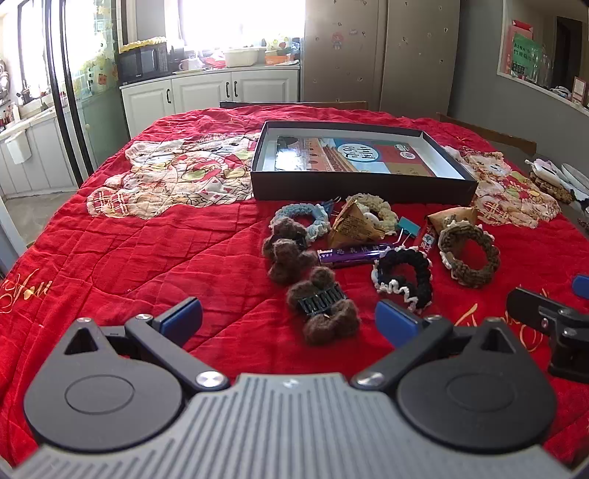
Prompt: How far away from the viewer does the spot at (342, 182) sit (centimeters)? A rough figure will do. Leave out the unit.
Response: 33

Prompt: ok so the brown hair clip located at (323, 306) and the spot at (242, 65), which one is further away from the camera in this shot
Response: spot at (242, 65)

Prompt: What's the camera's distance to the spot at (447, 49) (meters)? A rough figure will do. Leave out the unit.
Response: 1.14

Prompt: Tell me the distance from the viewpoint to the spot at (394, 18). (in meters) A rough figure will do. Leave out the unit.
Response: 1.06

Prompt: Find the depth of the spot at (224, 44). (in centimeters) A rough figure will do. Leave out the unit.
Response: 180

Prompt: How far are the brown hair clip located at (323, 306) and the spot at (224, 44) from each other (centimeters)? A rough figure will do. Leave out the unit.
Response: 234

